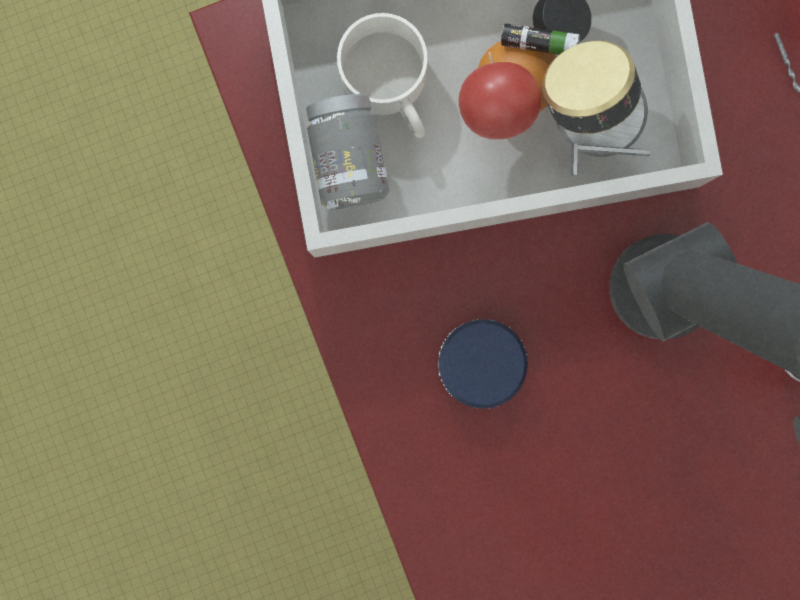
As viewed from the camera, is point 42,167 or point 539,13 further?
point 42,167

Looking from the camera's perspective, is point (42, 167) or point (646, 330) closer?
point (646, 330)

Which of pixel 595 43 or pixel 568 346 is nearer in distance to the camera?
pixel 595 43

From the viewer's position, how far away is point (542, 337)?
163.1cm

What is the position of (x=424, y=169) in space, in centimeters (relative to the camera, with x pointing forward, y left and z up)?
(163.3, -2.4, 12.7)

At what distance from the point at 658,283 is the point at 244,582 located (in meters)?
1.243

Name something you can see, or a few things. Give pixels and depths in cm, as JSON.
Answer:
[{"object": "can", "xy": [483, 363], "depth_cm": 159.6}, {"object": "jar", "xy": [346, 152], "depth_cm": 150.6}]

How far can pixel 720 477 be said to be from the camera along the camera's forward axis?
1.628 metres

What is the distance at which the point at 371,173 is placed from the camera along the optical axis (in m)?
1.511

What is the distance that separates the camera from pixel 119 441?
2529 millimetres

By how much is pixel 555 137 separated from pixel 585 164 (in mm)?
39

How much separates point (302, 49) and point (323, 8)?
45mm

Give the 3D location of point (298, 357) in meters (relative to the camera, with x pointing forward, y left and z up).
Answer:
(2.532, 0.153, -0.087)

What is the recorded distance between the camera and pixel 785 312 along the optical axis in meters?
1.110

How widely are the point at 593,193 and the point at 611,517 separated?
32.7 centimetres

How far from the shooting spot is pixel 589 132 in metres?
1.505

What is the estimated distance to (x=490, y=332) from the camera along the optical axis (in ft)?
5.238

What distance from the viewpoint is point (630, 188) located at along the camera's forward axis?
1515 mm
